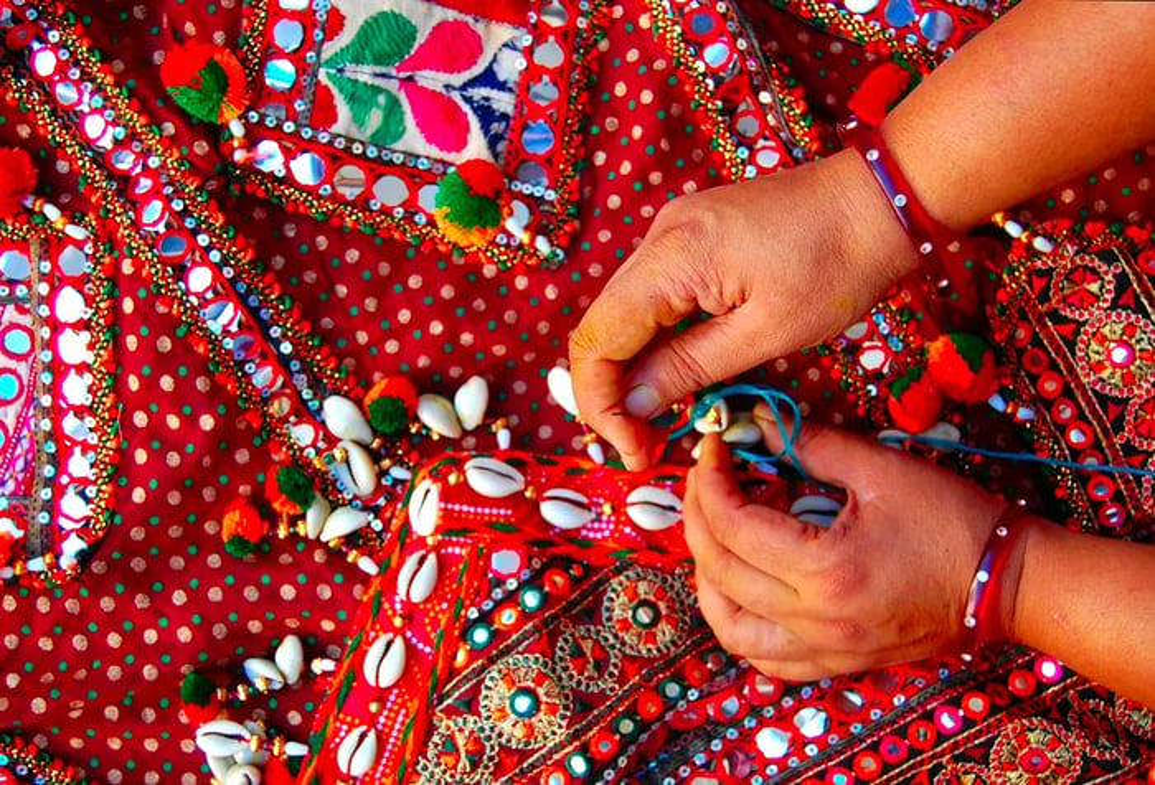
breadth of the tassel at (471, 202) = 0.02 m
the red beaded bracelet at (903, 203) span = 0.06 m
